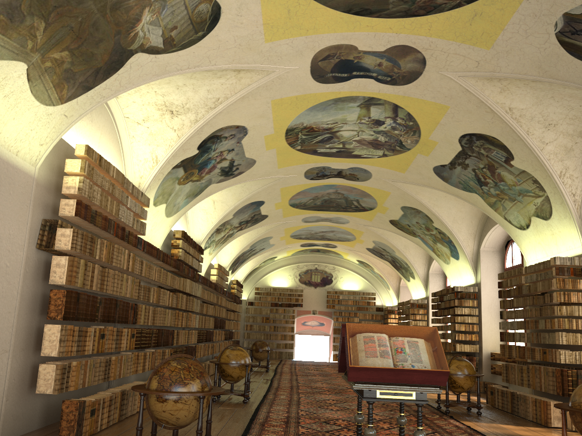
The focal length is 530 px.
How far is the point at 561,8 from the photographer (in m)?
8.46

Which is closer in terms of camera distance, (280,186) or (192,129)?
(192,129)

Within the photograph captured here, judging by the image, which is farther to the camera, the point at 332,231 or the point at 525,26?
the point at 332,231

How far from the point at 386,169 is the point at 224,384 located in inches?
357

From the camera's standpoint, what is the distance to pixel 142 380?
48.1 feet

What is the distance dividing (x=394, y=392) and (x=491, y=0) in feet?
21.2

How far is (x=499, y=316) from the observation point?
19.8 m

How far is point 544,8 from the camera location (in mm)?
8606

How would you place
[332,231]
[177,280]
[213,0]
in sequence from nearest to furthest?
[213,0]
[177,280]
[332,231]

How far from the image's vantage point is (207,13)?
28.7 ft

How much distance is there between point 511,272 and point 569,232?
210cm

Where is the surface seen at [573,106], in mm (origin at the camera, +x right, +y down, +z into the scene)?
(5976, -2356, 11365)

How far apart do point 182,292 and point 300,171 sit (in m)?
5.80

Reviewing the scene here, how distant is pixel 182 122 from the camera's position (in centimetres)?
1232

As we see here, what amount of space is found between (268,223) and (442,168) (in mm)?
11136

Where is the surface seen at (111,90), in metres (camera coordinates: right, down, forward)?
(-3.06, -2.18, 9.08)

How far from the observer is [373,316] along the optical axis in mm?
36558

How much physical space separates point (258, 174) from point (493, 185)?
737cm

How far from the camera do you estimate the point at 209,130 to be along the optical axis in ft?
42.4

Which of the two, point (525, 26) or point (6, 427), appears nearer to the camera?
point (6, 427)

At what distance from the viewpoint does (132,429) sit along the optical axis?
9.24 meters

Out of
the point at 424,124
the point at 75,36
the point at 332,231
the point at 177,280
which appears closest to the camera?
the point at 75,36

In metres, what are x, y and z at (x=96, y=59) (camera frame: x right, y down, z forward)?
(-2.99, -2.44, 8.20)
